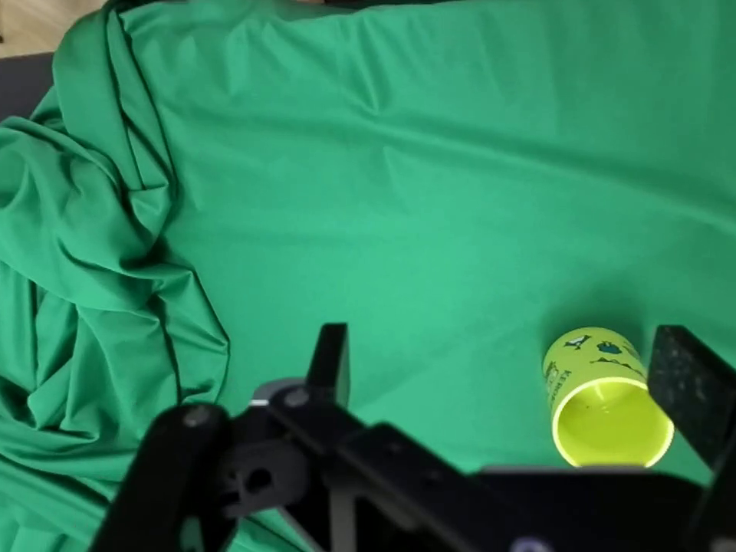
From the camera's viewpoint, the farther of the spot at pixel (142, 479) and the spot at pixel (716, 109) is the spot at pixel (716, 109).
Measured in 3D, the distance from the spot at pixel (716, 109) to the spot at pixel (515, 427) is 0.320 m.
From where the picture was taken, the spot at pixel (224, 70) is about 0.478 m away.
From the camera's viewpoint, the farther of the spot at pixel (515, 427) and the spot at pixel (717, 492) is the spot at pixel (515, 427).
The camera sees the spot at pixel (152, 242) at a depth of 0.528 m.
The spot at pixel (388, 286) appears at a camera distance of 0.511 m.
